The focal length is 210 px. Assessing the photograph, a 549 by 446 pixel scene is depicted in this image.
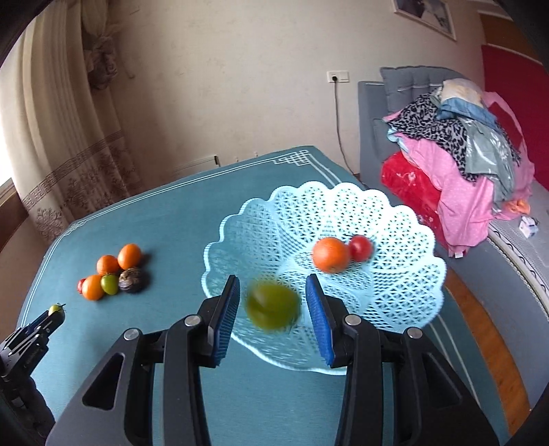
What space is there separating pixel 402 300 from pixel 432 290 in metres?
0.03

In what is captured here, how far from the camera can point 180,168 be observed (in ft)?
4.43

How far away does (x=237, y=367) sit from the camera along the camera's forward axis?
0.508 feet

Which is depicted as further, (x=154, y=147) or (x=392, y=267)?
(x=154, y=147)

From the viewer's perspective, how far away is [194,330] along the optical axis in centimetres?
6.9

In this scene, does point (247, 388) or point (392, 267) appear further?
point (392, 267)

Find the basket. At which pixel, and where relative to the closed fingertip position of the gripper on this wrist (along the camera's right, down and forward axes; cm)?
(405, 292), offset (12.2, 2.4, 3.1)

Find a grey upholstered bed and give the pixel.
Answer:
(512, 249)

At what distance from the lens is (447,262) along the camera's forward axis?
860 mm

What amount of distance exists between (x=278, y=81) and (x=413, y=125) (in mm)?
933

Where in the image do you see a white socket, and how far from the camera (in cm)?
[338,76], 119.0 cm

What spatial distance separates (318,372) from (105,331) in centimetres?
25.8

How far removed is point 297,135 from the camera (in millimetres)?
1406

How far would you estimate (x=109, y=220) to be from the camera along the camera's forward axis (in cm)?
39.4

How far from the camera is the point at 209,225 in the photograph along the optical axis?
319 mm

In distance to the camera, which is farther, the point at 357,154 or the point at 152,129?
the point at 357,154

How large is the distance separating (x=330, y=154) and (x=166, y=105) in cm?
124.8

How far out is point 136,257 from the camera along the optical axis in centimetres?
25.3

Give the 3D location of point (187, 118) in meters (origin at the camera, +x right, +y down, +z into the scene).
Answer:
(-0.550, -0.698, 1.162)

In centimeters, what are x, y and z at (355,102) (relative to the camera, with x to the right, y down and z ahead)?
(63.6, -95.3, 133.4)
